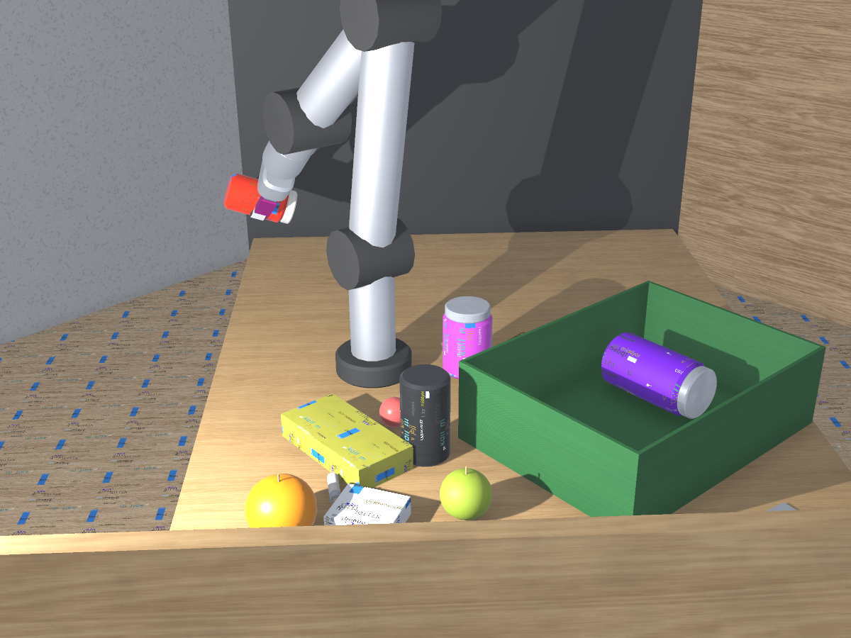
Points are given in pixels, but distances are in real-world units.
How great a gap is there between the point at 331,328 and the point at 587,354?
440mm

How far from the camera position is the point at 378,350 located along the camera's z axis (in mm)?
1547

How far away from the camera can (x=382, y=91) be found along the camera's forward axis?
1.339m

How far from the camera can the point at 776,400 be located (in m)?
1.356

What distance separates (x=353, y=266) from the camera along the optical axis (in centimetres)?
146.7

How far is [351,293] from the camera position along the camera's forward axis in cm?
152.3

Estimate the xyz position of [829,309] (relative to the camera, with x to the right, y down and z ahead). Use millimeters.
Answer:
(1500, -36, 3843)

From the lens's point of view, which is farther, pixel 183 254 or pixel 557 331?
pixel 183 254

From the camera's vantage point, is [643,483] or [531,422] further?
[531,422]

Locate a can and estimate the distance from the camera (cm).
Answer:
[425, 413], 132.1 cm

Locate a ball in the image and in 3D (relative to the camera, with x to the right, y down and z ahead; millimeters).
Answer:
(391, 412), at (-47, 128, 1425)

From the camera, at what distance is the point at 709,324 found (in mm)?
1536

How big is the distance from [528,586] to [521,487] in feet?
2.024

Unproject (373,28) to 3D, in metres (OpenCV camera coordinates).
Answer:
(-0.064, -0.357, 1.271)

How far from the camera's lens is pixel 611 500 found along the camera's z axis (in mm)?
1224

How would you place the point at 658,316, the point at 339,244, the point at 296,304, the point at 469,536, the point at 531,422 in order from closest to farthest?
the point at 469,536 < the point at 531,422 < the point at 339,244 < the point at 658,316 < the point at 296,304

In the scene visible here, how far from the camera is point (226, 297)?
4.081 meters

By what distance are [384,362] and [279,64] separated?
71.8 cm

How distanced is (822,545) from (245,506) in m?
0.697
